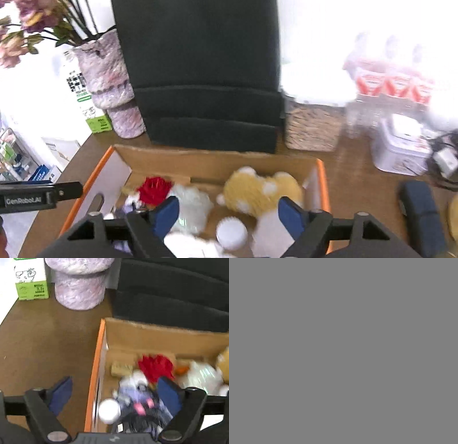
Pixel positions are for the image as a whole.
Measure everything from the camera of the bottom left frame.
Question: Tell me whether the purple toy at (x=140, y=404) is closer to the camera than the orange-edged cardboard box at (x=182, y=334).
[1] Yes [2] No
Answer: [1] Yes

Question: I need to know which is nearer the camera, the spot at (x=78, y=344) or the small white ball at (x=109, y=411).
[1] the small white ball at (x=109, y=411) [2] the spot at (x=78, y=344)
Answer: [1] the small white ball at (x=109, y=411)

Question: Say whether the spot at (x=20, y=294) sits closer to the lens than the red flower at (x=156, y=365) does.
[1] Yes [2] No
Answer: [2] No

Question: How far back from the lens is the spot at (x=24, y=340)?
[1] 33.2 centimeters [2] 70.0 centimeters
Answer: [1] 33.2 centimeters

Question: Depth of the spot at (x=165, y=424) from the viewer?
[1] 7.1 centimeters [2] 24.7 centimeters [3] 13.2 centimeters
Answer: [2] 24.7 centimeters

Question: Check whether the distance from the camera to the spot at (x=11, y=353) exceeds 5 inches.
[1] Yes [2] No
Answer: [1] Yes

